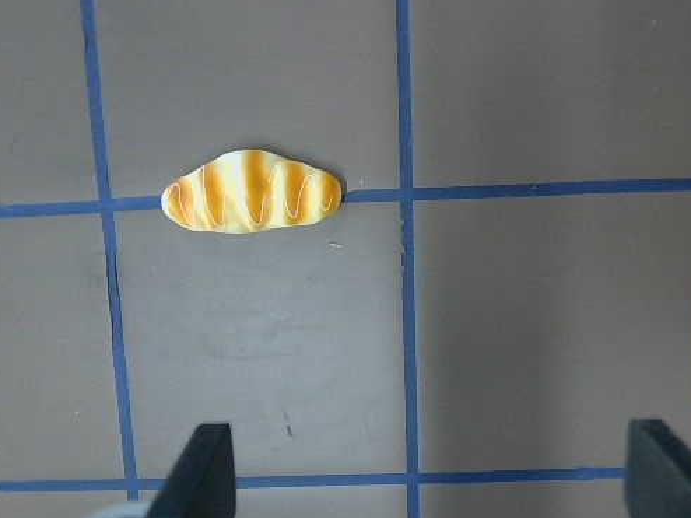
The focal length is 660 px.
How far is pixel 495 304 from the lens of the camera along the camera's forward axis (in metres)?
0.507

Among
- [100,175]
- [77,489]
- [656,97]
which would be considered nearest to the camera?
[656,97]

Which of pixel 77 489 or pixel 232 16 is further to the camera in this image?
pixel 77 489

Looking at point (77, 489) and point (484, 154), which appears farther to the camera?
point (77, 489)

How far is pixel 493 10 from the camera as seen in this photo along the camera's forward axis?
0.477m

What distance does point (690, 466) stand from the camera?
11.4 centimetres

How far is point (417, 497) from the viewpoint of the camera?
535 millimetres

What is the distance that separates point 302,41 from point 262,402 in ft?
0.928

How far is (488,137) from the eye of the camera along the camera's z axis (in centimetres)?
49.0

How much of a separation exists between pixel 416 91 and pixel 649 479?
40.0cm

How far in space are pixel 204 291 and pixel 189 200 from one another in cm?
7.9

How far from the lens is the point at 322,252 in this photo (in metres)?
0.512

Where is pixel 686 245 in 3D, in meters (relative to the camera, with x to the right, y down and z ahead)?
(0.261, -0.010, 0.488)

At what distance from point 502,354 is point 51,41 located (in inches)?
16.49

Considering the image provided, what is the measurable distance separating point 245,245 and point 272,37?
157 millimetres

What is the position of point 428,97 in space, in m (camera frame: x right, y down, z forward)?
(0.062, -0.121, 0.489)

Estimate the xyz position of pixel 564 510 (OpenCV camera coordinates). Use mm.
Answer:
(181, 207, 526)

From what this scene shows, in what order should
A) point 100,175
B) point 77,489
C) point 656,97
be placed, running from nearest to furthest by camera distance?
point 656,97 → point 100,175 → point 77,489

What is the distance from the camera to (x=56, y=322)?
1.761 ft

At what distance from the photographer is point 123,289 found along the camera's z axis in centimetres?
52.8

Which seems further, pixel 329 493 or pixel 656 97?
pixel 329 493

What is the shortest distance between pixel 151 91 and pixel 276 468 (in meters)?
0.313

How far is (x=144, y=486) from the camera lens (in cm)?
55.2
